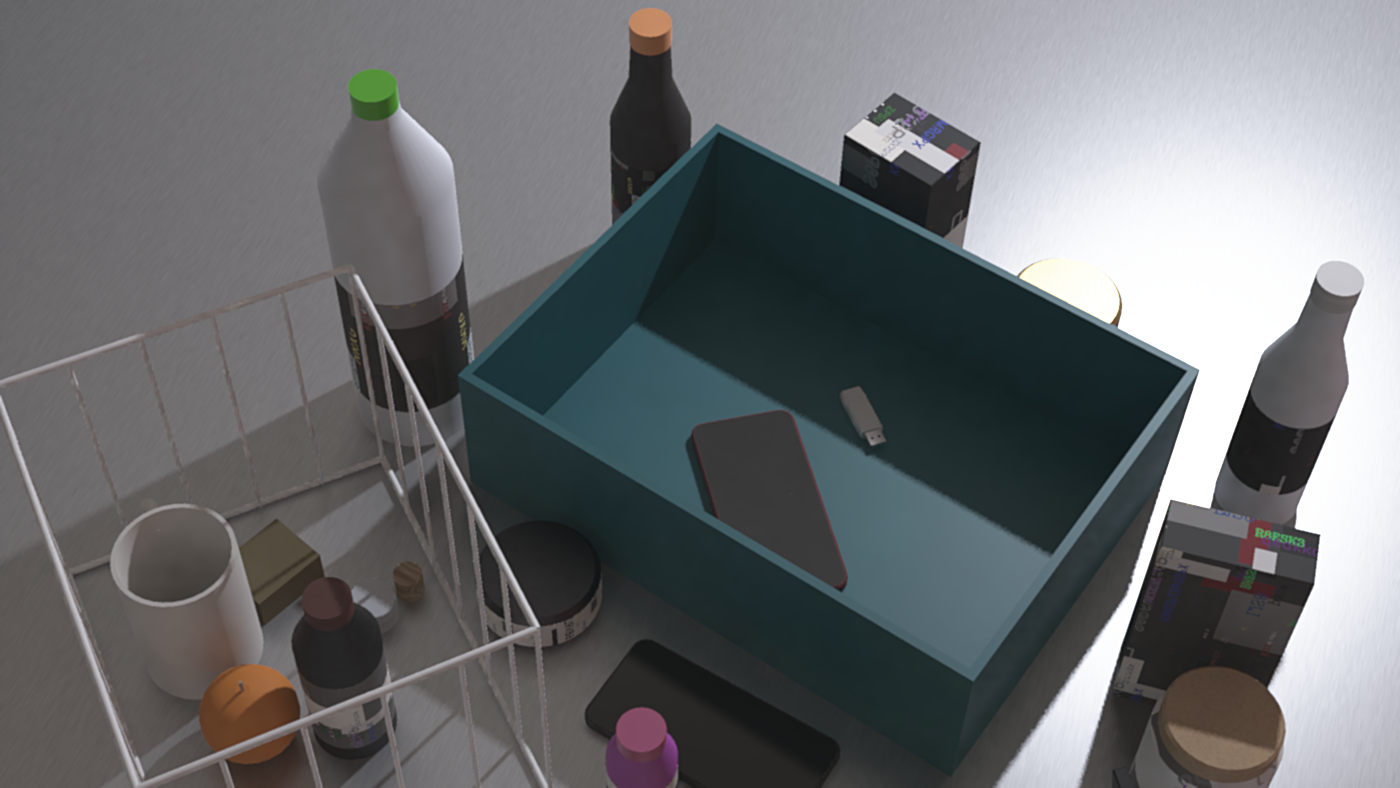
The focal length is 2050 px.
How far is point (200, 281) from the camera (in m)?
1.579
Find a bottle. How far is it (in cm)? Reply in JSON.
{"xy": [641, 752], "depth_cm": 121.7}
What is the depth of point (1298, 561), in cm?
122.4
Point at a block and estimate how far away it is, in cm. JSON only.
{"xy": [278, 569], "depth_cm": 138.3}
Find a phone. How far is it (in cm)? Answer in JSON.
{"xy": [769, 490], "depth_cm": 145.0}
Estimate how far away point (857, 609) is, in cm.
126.1
